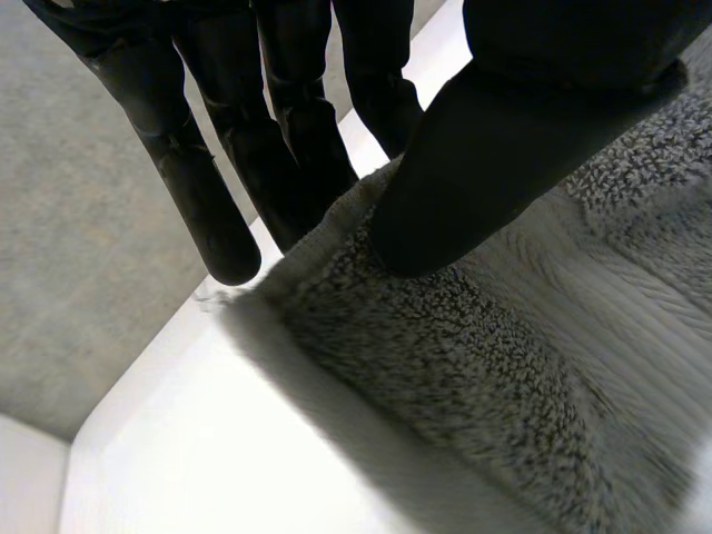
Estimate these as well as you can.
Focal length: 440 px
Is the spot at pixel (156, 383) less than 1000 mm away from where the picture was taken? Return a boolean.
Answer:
True
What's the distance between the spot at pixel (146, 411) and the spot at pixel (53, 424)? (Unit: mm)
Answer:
Straight line: 229 mm.
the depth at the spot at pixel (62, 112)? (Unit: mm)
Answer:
It's roughly 547 mm from the lens.
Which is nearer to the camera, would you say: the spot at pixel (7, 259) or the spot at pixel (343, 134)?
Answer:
It looks like the spot at pixel (7, 259) is nearer.
